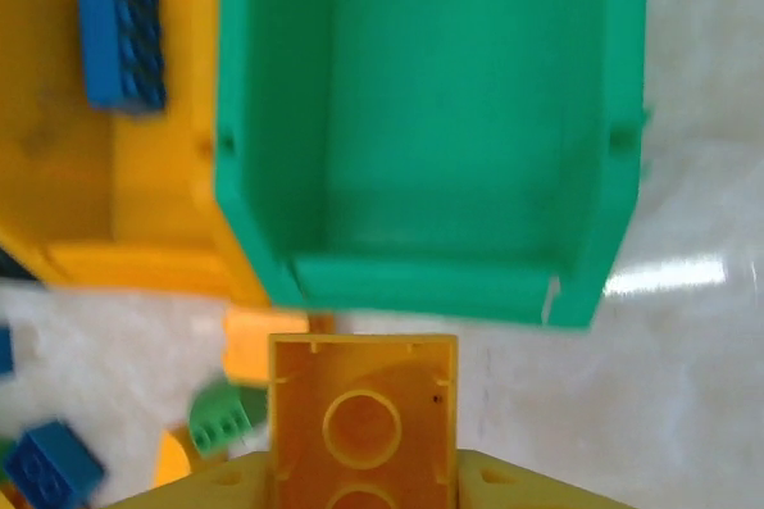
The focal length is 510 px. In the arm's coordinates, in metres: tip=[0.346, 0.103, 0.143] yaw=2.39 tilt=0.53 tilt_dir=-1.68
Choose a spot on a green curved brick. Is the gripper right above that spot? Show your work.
Green curved brick: pixel (227, 410)
Spot straight below the gripper: (357, 478)
Offset right in the picture ≈ -0.095 m
Offset up in the picture ≈ -0.024 m, ignoring height (the point only appears above the landing spot because of the viewpoint)
Picture right, in the arm's axes = (cos(yaw), sin(yaw)) = (cos(2.39), sin(2.39)) = (-0.731, 0.683)
Picture up, in the arm's axes = (-sin(yaw), cos(yaw)) = (-0.683, -0.731)
Move = offset right * picture right + offset up * picture up = -0.095 * (-0.731, 0.683) + (-0.024) * (-0.683, -0.731) = (0.086, -0.047) m
Target = tip + move = (0.346, 0.103) + (0.086, -0.047) = (0.432, 0.056) m
Distance to move = sqrt(0.086^2 + (-0.047)^2) = 0.098 m
Lined up (within 0.02 m)? 0.098 >= 0.02, so no
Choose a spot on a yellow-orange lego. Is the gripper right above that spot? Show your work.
Yellow-orange lego: pixel (363, 404)
Spot straight below the gripper: (357, 478)
Offset right in the picture ≈ 0.003 m
Offset up in the picture ≈ 0.015 m
Picture right, in the arm's axes = (cos(yaw), sin(yaw)) = (cos(2.39), sin(2.39)) = (-0.731, 0.683)
Picture up, in the arm's axes = (-sin(yaw), cos(yaw)) = (-0.683, -0.731)
Move = offset right * picture right + offset up * picture up = 0.003 * (-0.731, 0.683) + 0.015 * (-0.683, -0.731) = (-0.012, -0.009) m
Target = tip + move = (0.346, 0.103) + (-0.012, -0.009) = (0.334, 0.094) m
Distance to move = sqrt((-0.012)^2 + (-0.009)^2) = 0.015 m
Lined up (within 0.02 m)? 0.015 < 0.02, so yes
